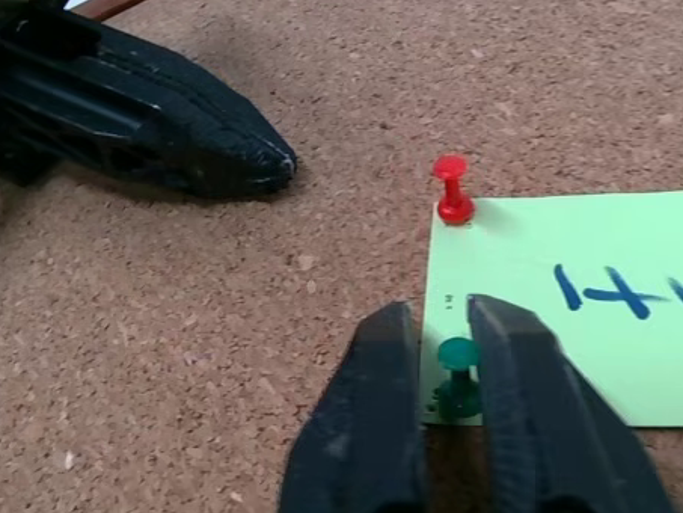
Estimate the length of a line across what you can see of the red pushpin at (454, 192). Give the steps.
Real span ≈ 1.5 cm
Endpoints: (450, 156), (458, 225)
Span in pixels = sqrt((458 - 450)^2 + (225 - 156)^2) = 69 px
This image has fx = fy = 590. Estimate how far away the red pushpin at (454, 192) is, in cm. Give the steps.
Depth = focal length * real span / span in pixels = 590 * 1.5 / 69 = 12.8 cm
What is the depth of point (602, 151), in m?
0.13
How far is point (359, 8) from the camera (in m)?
0.19
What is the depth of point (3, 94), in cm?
13.6
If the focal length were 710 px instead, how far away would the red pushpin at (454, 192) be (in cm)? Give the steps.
Depth = focal length * real span / span in pixels = 710 * 1.5 / 69 = 15.4 cm
